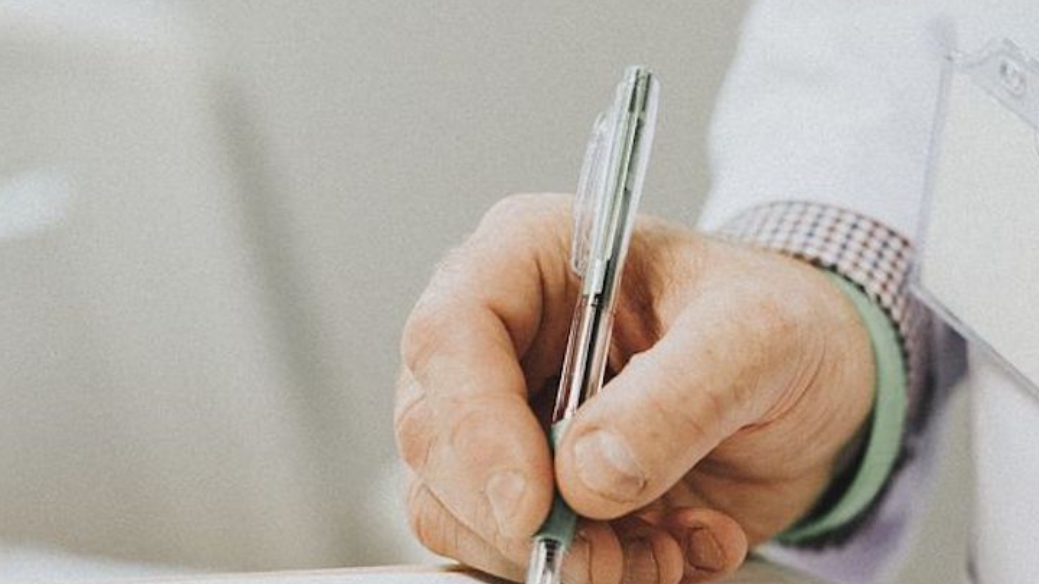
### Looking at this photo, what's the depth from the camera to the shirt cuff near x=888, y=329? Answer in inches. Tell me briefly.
Depth: 23.3 inches.

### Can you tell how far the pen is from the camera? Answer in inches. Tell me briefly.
I'd say 20.6 inches.

